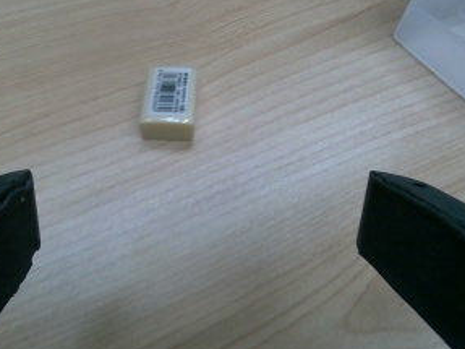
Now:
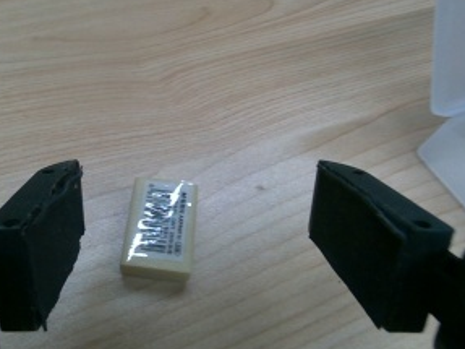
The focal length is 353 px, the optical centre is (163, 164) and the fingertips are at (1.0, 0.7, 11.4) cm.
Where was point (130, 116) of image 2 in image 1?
[143, 34]
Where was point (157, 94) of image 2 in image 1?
[165, 16]
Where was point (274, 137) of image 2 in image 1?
[265, 37]
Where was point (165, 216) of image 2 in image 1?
[172, 88]
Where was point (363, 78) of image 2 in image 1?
out of view
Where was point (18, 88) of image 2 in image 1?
[51, 24]
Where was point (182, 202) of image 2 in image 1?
[184, 79]
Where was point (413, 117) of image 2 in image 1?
[392, 10]
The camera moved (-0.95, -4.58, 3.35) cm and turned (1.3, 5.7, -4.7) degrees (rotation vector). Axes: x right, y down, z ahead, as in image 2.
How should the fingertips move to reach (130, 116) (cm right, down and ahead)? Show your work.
Match in image 1: (143, 34)
Lens distortion: small
Corrected for the turn = (143, 34) rotated by (-1.3, -5.7, 4.7) degrees = (118, 39)
Parallax in y = 39 - 116 = -77 px
Pixels from centre = 39 - 164 = -125 px
Depth = (focal length × move down - pixels from centre × move ahead) / parallax = (353 × (-4.58) - (-125) × 3.35) / (-77) = (-1616.74 - (-418.75)) / (-77) = -1197.99 / (-77) = 15.6 cm
Right of the camera = (x - centre x) × depth / focal length = (130 - 163) × 15.6 / 353 = -1.5 cm
Down from the camera = (y - centre y) × depth / focal length = (116 - 164) × 15.6 / 353 = -2.1 cm
From the fingertips = (right, down, depth) - fingertips = (-1.5, -2.1, 15.6) - (1.0, 0.7, 11.4) = (-2.5, -2.8, 4.2) cm
If I closed now, would that point be between the fingertips? no
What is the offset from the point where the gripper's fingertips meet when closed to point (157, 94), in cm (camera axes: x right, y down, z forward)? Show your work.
Match in image 1: (165, 16)
Lens distortion: small
Corrected for the turn = (165, 16) rotated by (-1.3, -5.7, 4.7) degrees = (142, 24)
Parallax in y = 24 - 94 = -70 px
Pixels from centre = 24 - 164 = -140 px
Depth = (focal length × move down - pixels from centre × move ahead) / parallax = (353 × (-4.58) - (-140) × 3.35) / (-70) = (-1616.74 - (-469)) / (-70) = -1147.74 / (-70) = 16.4 cm
Right of the camera = (x - centre x) × depth / focal length = (157 - 163) × 16.4 / 353 = -0.3 cm
Down from the camera = (y - centre y) × depth / focal length = (94 - 164) × 16.4 / 353 = -3.3 cm
From the fingertips = (right, down, depth) - fingertips = (-0.3, -3.3, 16.4) - (1.0, 0.7, 11.4) = (-1.3, -4.0, 5.0) cm
If I closed now, would that point be between the fingertips? no
